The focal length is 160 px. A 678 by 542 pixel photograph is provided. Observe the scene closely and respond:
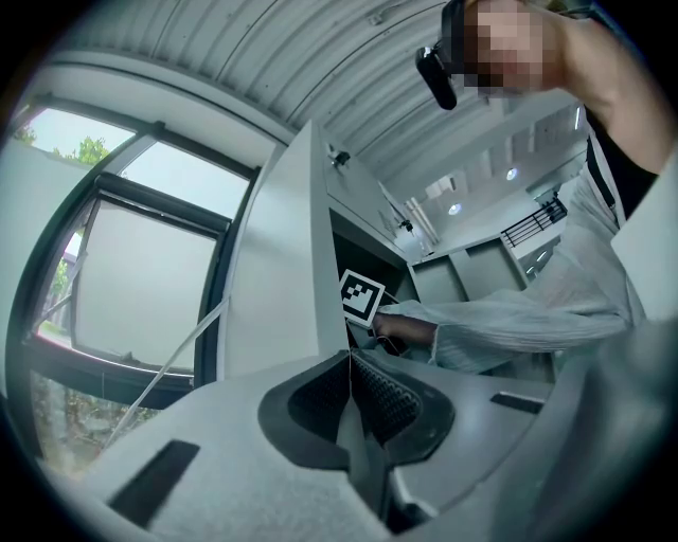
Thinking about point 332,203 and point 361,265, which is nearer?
point 332,203

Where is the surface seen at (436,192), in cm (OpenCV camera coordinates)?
(296.4, -251.3, 439.1)

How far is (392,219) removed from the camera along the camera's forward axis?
44.1 centimetres

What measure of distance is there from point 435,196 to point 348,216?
572.6cm

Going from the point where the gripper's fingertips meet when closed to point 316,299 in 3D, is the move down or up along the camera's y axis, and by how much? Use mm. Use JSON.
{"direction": "up", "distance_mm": 33}

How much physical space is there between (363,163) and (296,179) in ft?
5.491

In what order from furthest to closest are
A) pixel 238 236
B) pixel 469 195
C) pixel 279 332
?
pixel 469 195, pixel 238 236, pixel 279 332

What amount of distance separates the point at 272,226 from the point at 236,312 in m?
0.202

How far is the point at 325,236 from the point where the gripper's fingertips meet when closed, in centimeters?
10.4

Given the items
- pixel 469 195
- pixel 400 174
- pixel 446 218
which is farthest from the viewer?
pixel 446 218

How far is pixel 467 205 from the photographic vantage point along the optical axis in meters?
4.597

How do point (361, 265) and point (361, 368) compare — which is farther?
point (361, 265)

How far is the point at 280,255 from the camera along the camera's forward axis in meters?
0.183

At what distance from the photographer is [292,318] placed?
127 mm

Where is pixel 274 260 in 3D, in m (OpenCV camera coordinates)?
(-0.086, -0.012, 0.191)

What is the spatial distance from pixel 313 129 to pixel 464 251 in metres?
0.469

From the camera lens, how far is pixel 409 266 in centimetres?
34.8

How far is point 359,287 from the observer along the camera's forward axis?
0.738ft

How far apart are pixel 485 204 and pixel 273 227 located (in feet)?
22.347

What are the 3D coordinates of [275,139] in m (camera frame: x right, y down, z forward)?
(-0.545, -1.060, 1.016)

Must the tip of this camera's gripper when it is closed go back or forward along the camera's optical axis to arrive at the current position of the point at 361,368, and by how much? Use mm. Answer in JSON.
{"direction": "back", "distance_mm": 19}

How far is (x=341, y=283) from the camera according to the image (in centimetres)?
22.6

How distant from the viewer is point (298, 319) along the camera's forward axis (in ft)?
0.396

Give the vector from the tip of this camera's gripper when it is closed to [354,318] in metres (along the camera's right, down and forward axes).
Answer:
(0.006, 0.011, 0.102)

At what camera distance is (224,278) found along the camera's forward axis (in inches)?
24.44

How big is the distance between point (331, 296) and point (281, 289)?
0.200 feet

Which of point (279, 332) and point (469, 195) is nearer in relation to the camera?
point (279, 332)
